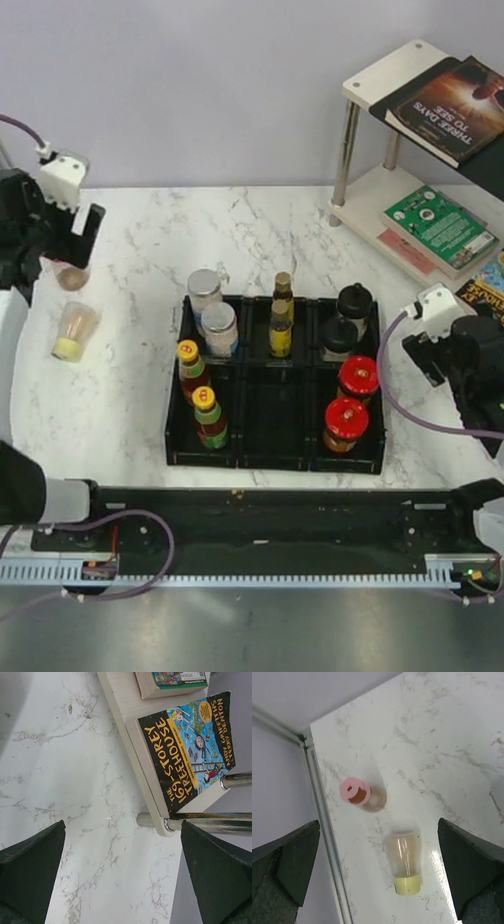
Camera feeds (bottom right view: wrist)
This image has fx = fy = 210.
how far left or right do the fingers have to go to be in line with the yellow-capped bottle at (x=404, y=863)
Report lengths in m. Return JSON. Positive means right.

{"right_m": 0.044}

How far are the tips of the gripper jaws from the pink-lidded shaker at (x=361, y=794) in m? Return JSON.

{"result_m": 0.216}

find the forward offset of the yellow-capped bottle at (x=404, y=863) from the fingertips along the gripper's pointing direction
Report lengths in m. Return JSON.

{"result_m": 0.067}

